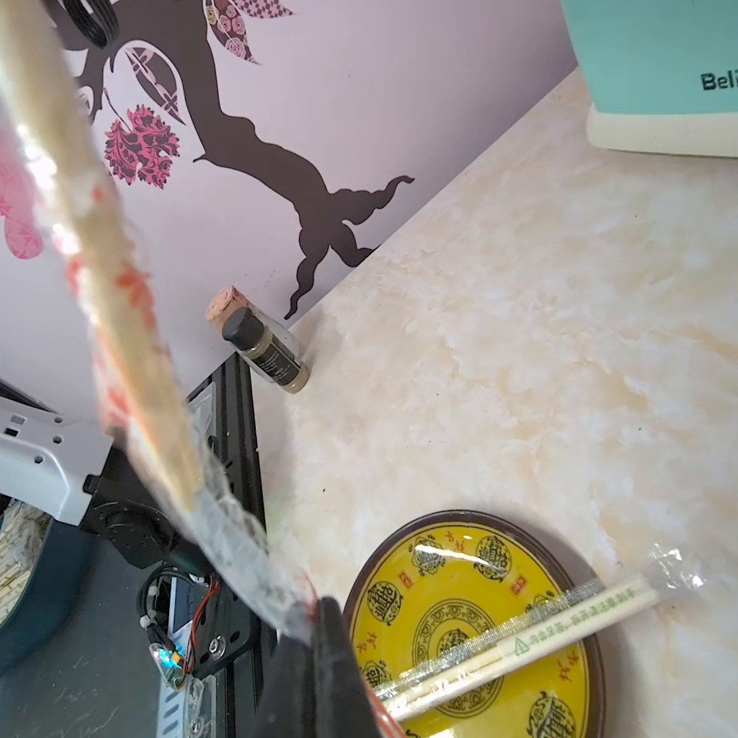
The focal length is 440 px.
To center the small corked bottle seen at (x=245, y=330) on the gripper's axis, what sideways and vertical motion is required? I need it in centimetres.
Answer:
7.7 cm left, 8.1 cm down
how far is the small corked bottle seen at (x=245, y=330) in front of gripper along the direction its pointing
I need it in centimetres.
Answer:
37.3 cm
